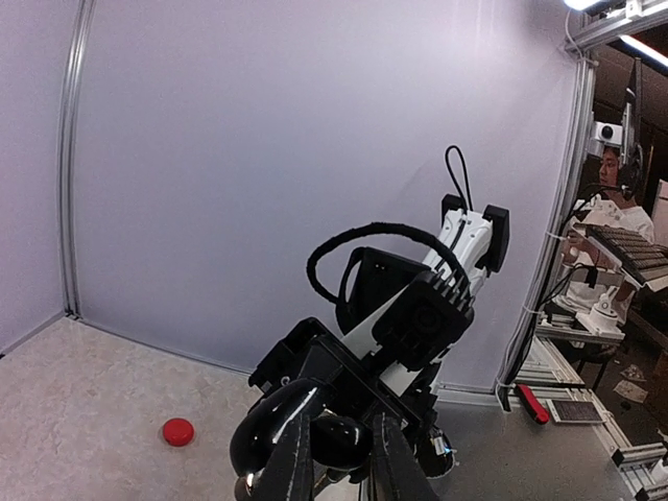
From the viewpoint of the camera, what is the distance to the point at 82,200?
27.18 inches

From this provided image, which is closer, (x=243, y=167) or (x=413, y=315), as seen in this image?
(x=413, y=315)

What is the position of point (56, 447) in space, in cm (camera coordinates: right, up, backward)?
(-40.7, -28.7, -37.7)

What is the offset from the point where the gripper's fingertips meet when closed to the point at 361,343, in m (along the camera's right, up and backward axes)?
(0.015, -0.005, -0.124)

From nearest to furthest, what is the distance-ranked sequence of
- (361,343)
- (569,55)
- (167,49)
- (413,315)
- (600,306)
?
(413,315)
(361,343)
(569,55)
(167,49)
(600,306)

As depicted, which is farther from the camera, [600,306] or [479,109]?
[600,306]

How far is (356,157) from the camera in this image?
620 mm

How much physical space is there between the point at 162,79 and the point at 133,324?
54.0 cm

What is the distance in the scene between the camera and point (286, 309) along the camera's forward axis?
2.324 ft

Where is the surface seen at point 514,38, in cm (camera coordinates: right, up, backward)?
(32.1, 38.2, -53.3)

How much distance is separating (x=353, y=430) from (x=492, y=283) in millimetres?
641

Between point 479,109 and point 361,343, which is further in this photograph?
point 479,109

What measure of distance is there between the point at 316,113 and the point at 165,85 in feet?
1.007

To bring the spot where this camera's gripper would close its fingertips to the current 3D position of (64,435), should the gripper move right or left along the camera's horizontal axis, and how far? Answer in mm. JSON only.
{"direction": "left", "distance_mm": 411}

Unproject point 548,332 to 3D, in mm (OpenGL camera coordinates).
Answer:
(684, -261, -1031)

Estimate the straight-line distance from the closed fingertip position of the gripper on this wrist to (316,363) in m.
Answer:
0.092

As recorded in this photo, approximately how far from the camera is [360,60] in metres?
0.574

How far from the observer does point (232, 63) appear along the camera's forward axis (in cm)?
59.2

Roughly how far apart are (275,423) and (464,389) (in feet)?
2.343

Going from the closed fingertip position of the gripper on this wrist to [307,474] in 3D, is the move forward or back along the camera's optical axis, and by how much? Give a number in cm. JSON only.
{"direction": "back", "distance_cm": 2.2}

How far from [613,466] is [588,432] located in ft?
0.345

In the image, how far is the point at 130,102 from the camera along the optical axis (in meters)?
0.625

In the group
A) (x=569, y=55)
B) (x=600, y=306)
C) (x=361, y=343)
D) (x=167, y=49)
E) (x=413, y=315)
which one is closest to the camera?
(x=413, y=315)

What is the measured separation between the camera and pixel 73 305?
75.1cm

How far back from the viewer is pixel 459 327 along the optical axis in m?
0.164

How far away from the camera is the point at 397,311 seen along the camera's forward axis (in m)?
0.179

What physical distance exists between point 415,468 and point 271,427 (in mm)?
55
